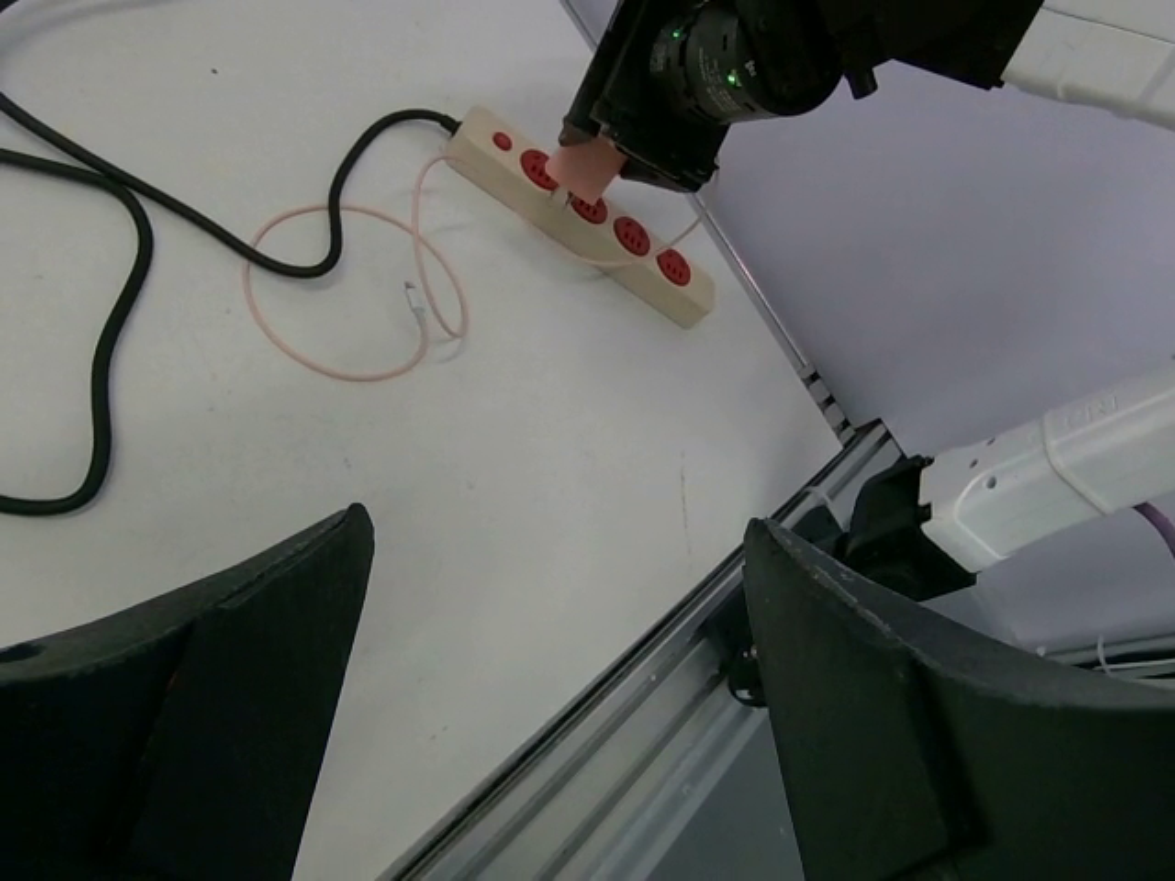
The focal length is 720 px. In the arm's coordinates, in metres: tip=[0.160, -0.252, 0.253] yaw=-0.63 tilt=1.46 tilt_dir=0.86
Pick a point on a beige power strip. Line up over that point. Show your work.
Beige power strip: pixel (491, 155)
Where the gripper would land: (250, 713)
Gap right in the image ~ 0.060 m
Gap up in the image ~ 0.390 m
Image right, in the arm's axes = (cos(yaw), sin(yaw)) = (cos(-0.63), sin(-0.63)) = (0.808, -0.589)
Image up, in the arm's axes = (-sin(yaw), cos(yaw)) = (0.589, 0.808)
Move = gap right * image right + gap up * image up = 0.060 * (0.808, -0.589) + 0.390 * (0.589, 0.808) = (0.278, 0.280) m
Goal = tip + move = (0.160, -0.252) + (0.278, 0.280) = (0.438, 0.028) m
Length of the move = sqrt(0.278**2 + 0.280**2) = 0.395 m
Lined up already (within 0.02 m)? 0.395 >= 0.02, so no
